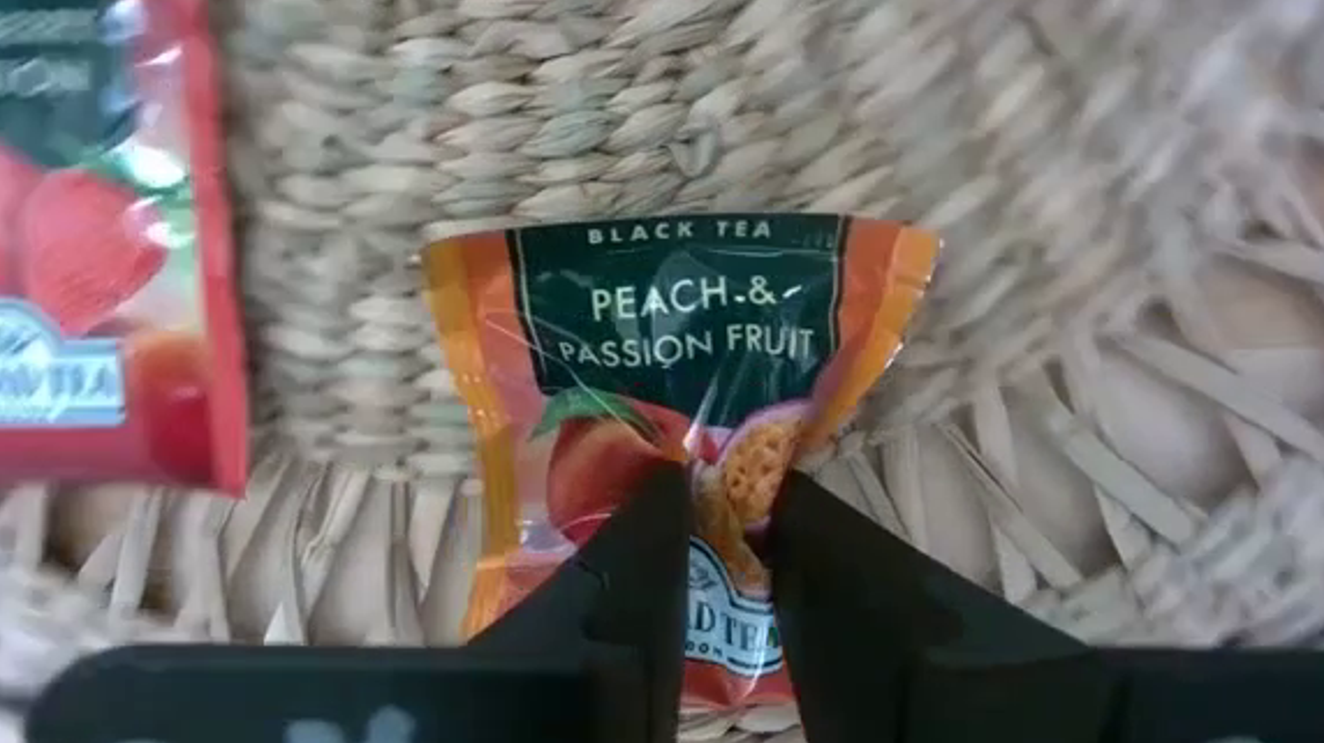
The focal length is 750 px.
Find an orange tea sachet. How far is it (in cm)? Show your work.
Location: (688, 313)
Opposite edges: (680, 215), (696, 701)
Apparent span = √((696 − 680)² + (701 − 215)²) = 486 px
Real span ≈ 6.3 cm
Distance = focal length × real span ÷ apparent span = 750 × 6.3 ÷ 486 = 9.7 cm
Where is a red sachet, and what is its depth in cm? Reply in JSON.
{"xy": [52, 244], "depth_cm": 10.0}
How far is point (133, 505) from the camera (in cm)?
11.3
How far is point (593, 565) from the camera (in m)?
0.074
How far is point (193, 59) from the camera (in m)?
0.098
